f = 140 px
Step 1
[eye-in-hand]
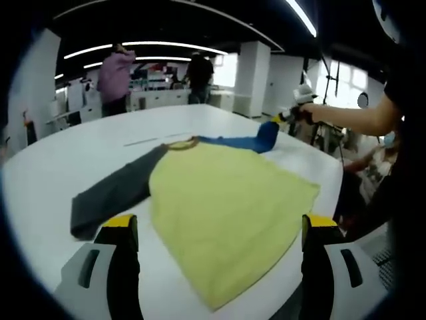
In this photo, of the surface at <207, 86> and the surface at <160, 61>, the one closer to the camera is the surface at <207, 86>.
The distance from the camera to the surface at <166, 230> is 19 centimeters.
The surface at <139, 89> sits 447 centimeters from the camera.
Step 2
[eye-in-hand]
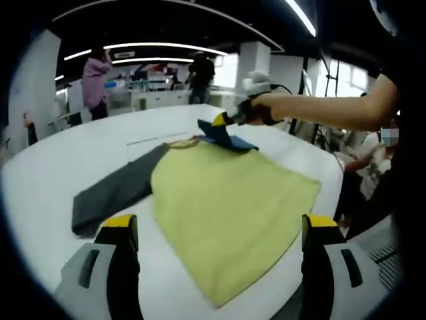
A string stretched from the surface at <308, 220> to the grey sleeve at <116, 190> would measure 32 centimeters.
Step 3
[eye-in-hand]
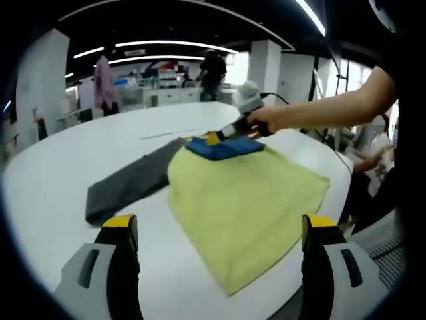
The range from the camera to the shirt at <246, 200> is 25 centimeters.
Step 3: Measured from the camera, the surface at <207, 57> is 202 centimeters away.
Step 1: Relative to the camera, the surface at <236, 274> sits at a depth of 14 centimeters.
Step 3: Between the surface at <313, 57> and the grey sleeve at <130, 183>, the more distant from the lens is the surface at <313, 57>.
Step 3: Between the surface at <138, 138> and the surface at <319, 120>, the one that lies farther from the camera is the surface at <138, 138>.
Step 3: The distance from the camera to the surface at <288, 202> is 25 centimeters.
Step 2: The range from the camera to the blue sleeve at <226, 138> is 42 centimeters.
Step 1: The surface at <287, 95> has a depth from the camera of 418 centimeters.
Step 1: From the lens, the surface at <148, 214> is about 21 centimeters away.
